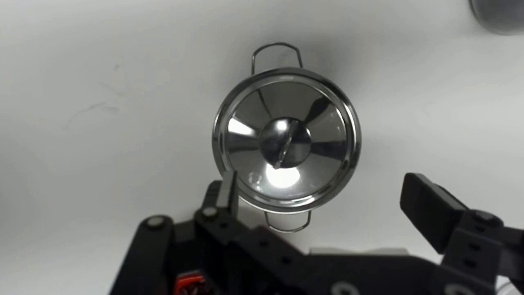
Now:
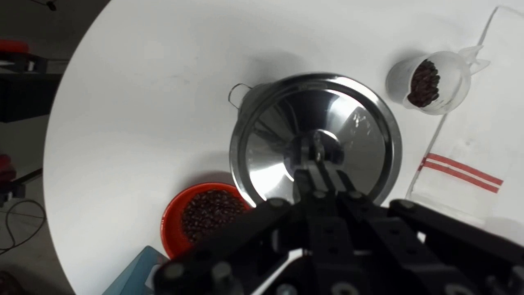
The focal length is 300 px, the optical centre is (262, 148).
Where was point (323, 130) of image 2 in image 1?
moved
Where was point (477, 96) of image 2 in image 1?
out of view
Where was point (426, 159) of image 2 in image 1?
out of view
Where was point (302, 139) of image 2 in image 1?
moved
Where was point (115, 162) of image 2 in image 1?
[57, 261]
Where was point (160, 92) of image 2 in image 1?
[88, 138]
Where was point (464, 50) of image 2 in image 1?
out of view
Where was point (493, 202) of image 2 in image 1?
out of view
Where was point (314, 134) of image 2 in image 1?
moved
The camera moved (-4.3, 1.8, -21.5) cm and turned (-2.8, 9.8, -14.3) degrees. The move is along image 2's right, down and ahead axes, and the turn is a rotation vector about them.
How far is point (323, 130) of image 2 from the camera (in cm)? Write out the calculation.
Match in image 1: it moved, so can't triangulate
Depth ≈ 18.1 cm
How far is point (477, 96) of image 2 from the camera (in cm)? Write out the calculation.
Match in image 1: out of view, so can't triangulate
Depth ≈ 49.7 cm
